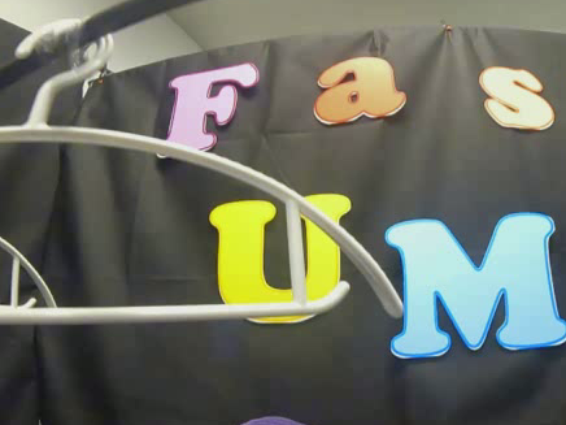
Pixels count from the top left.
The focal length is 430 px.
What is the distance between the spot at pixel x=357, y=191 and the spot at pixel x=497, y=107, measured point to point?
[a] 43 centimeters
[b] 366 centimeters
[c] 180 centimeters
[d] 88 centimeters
[a] 43 centimeters
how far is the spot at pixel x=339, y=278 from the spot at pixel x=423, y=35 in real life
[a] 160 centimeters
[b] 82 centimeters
[b] 82 centimeters
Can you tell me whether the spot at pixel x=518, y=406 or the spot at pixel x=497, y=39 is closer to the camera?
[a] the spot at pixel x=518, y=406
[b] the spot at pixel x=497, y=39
[a] the spot at pixel x=518, y=406
